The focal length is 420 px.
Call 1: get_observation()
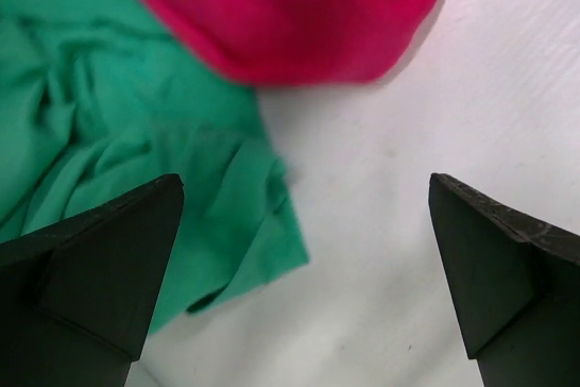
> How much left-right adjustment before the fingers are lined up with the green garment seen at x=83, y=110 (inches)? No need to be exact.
Left by 5 inches
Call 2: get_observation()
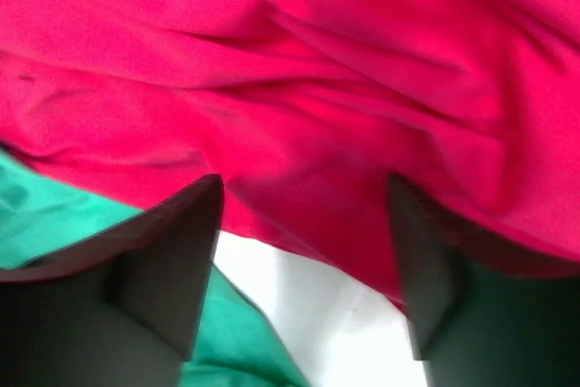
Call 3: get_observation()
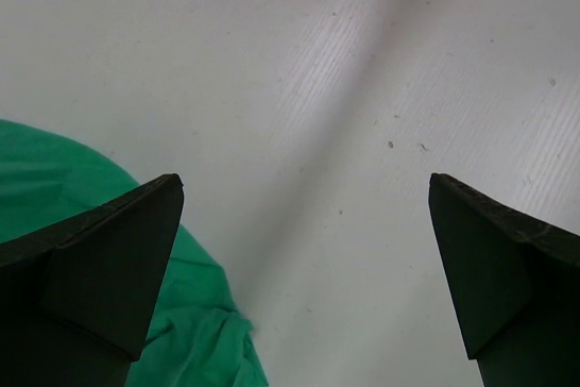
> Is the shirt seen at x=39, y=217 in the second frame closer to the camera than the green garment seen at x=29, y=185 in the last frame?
Yes
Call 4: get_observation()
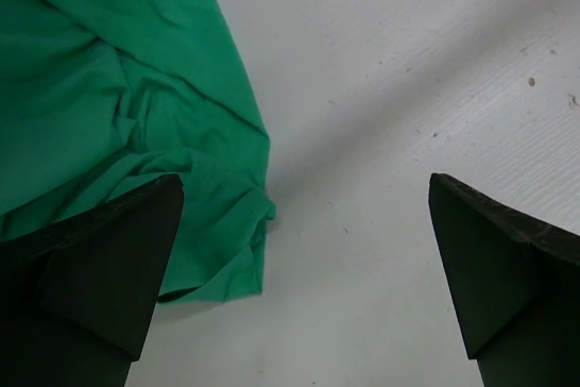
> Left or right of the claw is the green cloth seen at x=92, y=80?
Left
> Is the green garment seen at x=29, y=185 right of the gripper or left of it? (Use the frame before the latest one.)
Left
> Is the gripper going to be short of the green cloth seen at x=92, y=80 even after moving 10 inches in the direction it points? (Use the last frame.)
No
